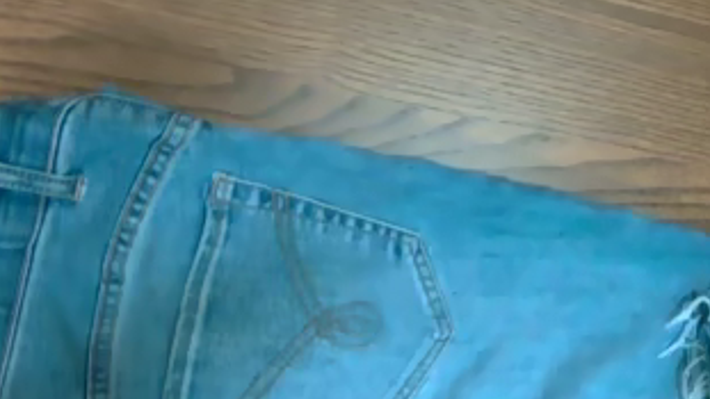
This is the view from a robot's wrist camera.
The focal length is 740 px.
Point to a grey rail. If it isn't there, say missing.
missing

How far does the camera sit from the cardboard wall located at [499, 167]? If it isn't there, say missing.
missing

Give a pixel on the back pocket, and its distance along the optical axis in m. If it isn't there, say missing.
[316, 324], 0.427 meters

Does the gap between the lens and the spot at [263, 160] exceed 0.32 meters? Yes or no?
Yes

